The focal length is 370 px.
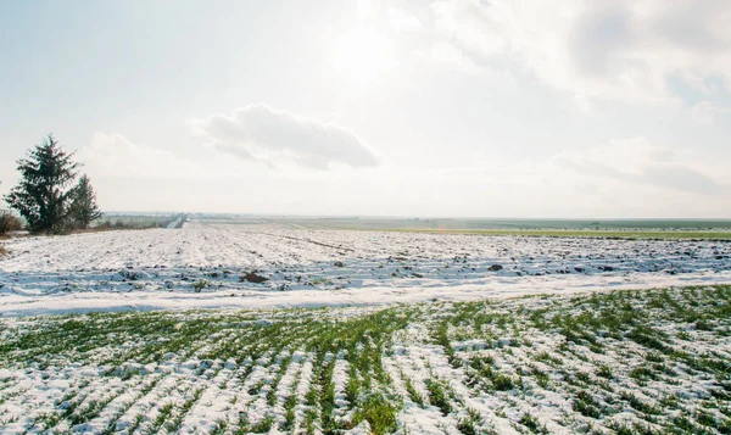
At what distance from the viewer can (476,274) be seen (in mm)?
22766

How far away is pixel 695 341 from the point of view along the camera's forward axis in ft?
27.1

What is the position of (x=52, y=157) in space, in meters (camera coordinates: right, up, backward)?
(-39.16, 7.48, -46.75)

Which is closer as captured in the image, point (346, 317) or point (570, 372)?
point (570, 372)

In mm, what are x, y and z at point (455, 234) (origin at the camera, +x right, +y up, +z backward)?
(13771, -2623, -57375)

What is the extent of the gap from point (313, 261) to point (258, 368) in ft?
63.1

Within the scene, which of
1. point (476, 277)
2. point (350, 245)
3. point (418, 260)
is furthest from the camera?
point (350, 245)

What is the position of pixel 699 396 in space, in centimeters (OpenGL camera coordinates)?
(518, -278, -578)

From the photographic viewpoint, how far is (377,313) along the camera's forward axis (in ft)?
42.0

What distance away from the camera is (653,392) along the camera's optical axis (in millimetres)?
5910

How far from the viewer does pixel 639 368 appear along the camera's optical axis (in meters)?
6.89

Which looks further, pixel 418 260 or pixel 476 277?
pixel 418 260

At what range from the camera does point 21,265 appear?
73.3 ft

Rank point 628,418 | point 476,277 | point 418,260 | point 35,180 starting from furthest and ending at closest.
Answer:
point 35,180 → point 418,260 → point 476,277 → point 628,418

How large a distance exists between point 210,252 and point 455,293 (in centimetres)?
2137

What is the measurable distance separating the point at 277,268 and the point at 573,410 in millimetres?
20137

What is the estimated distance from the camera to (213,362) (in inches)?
307

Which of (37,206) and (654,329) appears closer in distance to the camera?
(654,329)

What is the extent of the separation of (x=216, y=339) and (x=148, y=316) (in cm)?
442

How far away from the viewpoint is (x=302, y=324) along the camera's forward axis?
11125 mm

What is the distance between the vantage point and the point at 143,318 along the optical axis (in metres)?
11.9

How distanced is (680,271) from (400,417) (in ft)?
83.3

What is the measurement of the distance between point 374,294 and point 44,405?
13.2m
